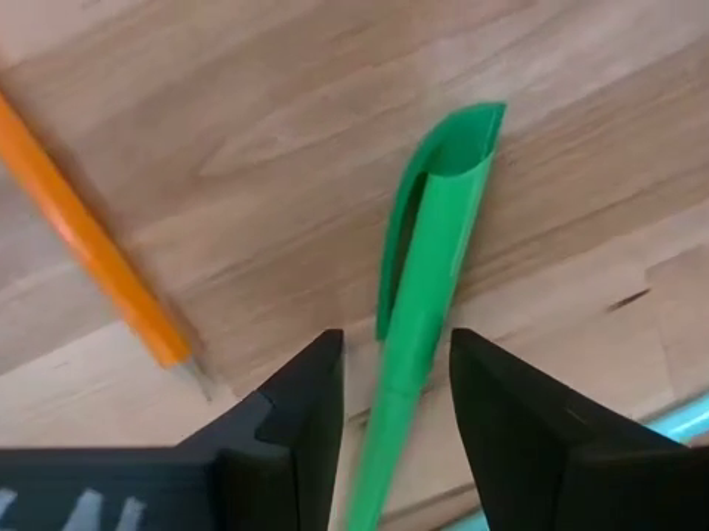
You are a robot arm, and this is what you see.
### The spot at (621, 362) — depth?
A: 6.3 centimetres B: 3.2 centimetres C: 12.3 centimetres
C

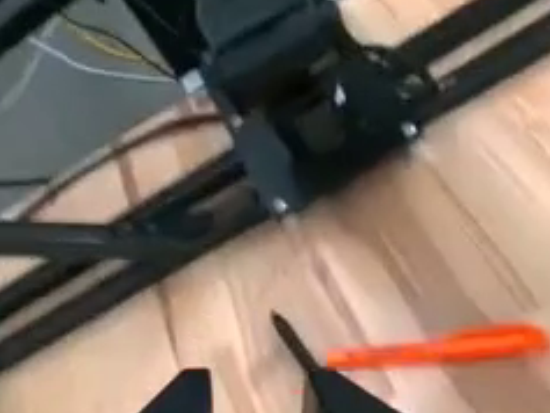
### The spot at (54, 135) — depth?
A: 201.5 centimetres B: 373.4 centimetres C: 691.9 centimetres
A

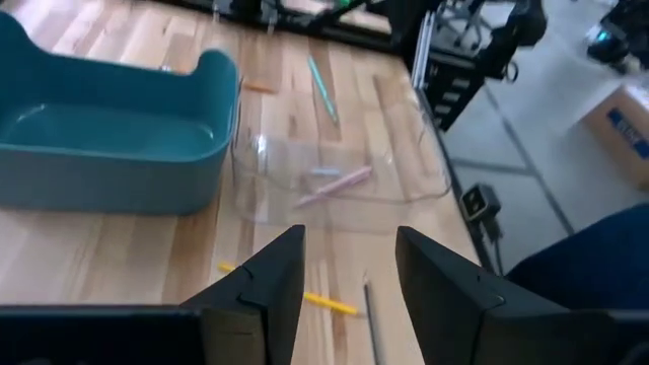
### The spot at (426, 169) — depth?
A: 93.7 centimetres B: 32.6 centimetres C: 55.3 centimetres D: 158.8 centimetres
C

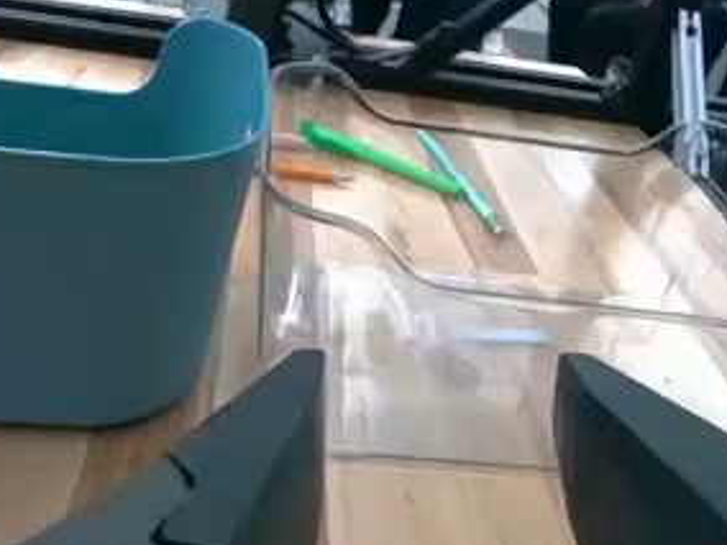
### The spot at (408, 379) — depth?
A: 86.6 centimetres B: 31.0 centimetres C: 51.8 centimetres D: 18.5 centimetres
B

